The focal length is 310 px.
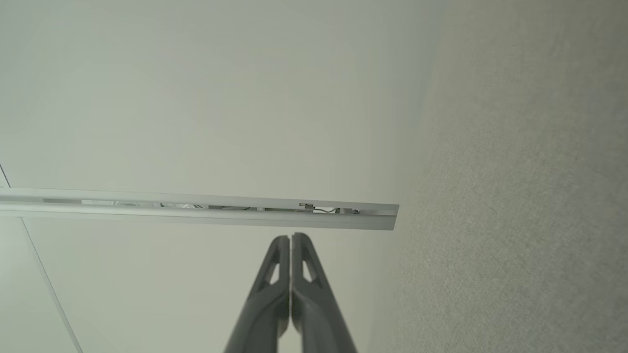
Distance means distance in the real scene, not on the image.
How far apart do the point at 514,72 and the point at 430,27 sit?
36.7 centimetres

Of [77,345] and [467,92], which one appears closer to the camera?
[467,92]

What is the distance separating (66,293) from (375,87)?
83.4 cm

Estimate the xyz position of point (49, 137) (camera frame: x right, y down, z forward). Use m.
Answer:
(-0.510, -0.077, 0.543)

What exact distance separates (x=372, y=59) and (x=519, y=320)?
17.60 inches

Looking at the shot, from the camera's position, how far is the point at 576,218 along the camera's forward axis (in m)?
0.16

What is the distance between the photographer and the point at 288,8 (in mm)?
491

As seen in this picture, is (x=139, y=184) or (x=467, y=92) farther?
(x=139, y=184)

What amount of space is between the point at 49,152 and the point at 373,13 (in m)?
0.65

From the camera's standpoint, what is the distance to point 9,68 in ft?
1.60

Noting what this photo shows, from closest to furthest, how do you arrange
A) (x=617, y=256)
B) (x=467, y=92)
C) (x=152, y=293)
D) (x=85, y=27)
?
1. (x=617, y=256)
2. (x=467, y=92)
3. (x=85, y=27)
4. (x=152, y=293)

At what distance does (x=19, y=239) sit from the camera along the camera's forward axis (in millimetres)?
606

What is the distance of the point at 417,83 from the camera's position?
1.854 ft

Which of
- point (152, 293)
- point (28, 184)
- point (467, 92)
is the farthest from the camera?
point (152, 293)

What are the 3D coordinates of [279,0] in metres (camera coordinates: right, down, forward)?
(-0.055, -0.274, 0.486)

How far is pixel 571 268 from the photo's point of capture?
159mm

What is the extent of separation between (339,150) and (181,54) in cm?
32.2

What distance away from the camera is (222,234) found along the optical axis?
0.63 metres

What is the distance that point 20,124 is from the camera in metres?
0.53

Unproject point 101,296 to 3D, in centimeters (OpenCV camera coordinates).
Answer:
(-51.0, 28.9, 67.7)

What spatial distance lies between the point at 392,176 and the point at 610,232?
1.631 feet

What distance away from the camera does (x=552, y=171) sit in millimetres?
176

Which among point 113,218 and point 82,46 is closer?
point 82,46
